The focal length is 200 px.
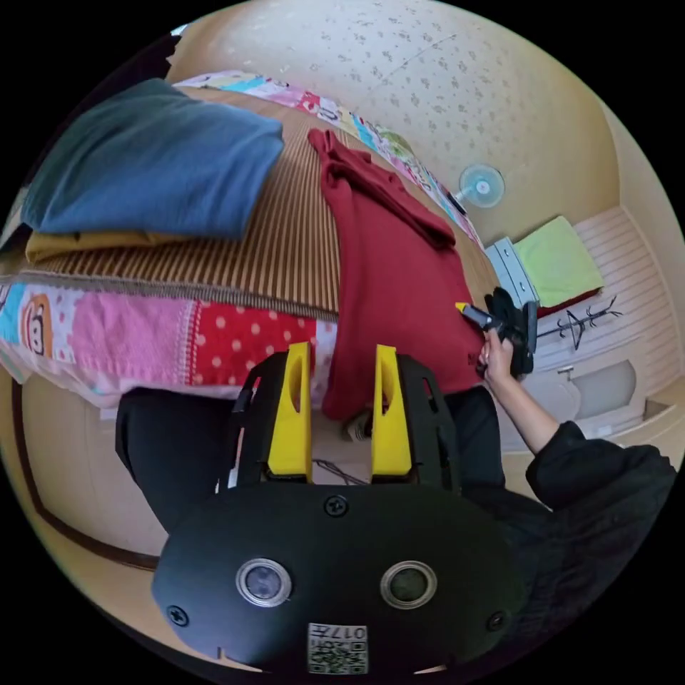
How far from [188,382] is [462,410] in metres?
0.624

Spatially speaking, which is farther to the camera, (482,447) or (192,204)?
(482,447)

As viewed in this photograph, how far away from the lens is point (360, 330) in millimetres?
241

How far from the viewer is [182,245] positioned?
0.154 meters

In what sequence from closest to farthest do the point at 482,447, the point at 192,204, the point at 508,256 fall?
1. the point at 192,204
2. the point at 482,447
3. the point at 508,256

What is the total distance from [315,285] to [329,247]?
8.0cm

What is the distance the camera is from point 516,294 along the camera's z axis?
181.2cm

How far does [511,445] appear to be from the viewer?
6.511ft

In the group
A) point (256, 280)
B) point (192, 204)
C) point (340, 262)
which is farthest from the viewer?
point (340, 262)

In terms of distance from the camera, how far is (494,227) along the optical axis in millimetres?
1834

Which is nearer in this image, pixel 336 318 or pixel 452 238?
pixel 336 318

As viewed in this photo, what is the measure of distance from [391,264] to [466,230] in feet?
4.335

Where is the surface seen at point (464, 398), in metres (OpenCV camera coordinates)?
(0.362, 0.150, 0.542)

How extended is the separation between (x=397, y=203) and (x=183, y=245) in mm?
470

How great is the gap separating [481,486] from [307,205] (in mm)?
682

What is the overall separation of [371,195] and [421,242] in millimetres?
175

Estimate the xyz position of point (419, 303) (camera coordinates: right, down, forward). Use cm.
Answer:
(13.4, -8.2, 34.4)

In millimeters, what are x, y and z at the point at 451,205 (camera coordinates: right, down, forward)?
(841, -1149, 1231)

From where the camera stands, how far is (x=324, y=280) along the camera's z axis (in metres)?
0.241

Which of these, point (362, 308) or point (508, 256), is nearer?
point (362, 308)

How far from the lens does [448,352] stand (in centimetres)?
35.2

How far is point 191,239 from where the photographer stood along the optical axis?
0.159 metres

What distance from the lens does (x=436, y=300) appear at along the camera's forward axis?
1.276 feet
